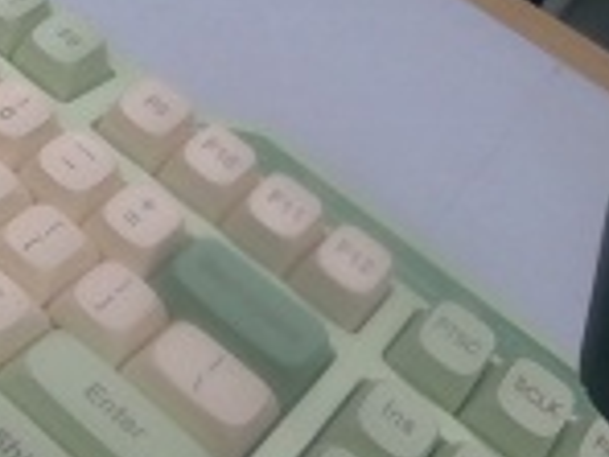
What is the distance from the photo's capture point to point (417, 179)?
30.0 centimetres

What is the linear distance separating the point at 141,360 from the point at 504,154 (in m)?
0.205

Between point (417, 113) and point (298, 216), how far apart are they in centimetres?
14.5

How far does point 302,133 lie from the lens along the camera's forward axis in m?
0.290

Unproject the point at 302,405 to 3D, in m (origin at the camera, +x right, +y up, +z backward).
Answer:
(-0.001, -0.034, -0.177)

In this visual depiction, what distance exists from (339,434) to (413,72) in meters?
0.206

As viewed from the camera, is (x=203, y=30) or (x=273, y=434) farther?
(x=203, y=30)

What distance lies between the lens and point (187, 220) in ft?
0.637

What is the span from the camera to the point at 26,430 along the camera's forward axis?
0.144 meters

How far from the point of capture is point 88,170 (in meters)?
0.184

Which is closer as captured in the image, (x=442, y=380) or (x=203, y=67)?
(x=442, y=380)

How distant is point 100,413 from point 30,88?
0.087 m

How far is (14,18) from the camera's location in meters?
0.205

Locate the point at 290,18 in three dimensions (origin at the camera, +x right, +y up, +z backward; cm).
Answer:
(-0.6, 7.9, -34.0)

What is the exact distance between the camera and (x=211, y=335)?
0.573ft

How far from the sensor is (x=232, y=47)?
1.018 ft

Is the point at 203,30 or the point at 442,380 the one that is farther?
the point at 203,30

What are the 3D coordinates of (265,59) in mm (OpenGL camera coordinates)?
(-14, 59, -313)

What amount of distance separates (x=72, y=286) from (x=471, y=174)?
0.589 ft

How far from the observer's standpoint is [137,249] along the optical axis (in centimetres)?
17.8
